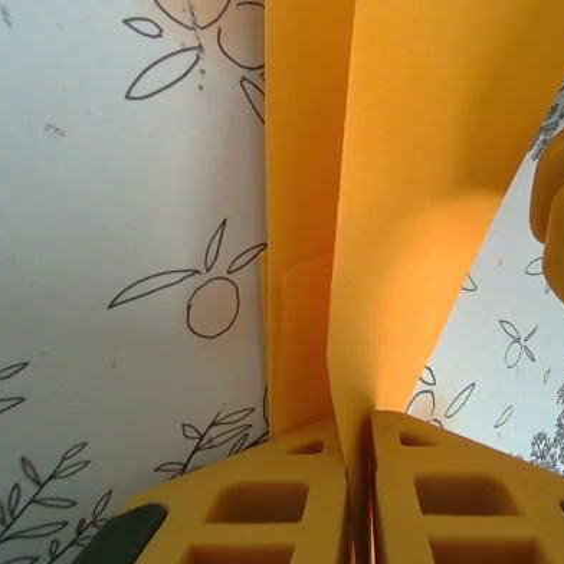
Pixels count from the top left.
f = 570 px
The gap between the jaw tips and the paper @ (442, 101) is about 5.6 cm.
